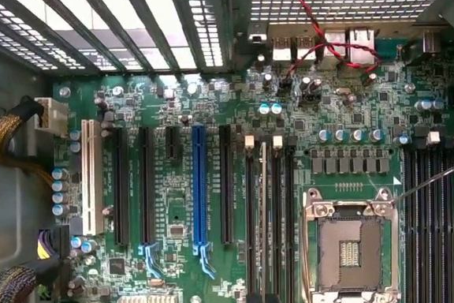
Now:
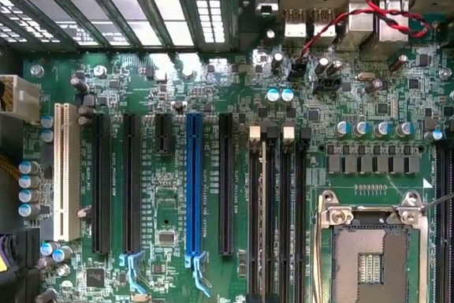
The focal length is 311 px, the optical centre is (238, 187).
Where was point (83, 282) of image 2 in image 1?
[106, 270]
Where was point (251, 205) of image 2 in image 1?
[247, 202]
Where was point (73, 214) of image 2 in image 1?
[98, 212]
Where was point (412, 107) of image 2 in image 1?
[383, 116]
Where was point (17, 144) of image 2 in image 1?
[49, 154]
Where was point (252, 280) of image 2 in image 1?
[250, 265]
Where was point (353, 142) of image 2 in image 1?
[333, 147]
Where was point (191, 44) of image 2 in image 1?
[195, 67]
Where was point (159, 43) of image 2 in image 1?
[167, 66]
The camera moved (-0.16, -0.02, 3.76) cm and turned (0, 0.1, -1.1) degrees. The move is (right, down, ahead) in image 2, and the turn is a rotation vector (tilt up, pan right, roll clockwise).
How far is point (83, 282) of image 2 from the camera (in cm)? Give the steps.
Match in image 1: (106, 270)
Lens distortion: small
With the camera's turn undone = (106, 270) rotated by (0, -0.1, 1.1) degrees = (104, 268)
Disparity in x = 104 − 83 = 21 px
Pixels from centre = 104 − 238 = -134 px
Depth = (focal length × move right − pixels from centre × move ahead) ÷ disparity = (311 × (-0.16) − (-134) × 3.76) ÷ 21 = (-49.76 − (-503.84)) ÷ 21 = 454.08 ÷ 21 = 21.6 cm
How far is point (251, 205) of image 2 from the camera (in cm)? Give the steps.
Match in image 1: (247, 202)
Lens distortion: small
With the camera's turn undone = (247, 202) rotated by (0, -0.1, 1.1) degrees = (246, 202)
Disparity in x = 246 − 251 = -5 px, too small to triangulate
Depth ≈ 20.4 cm
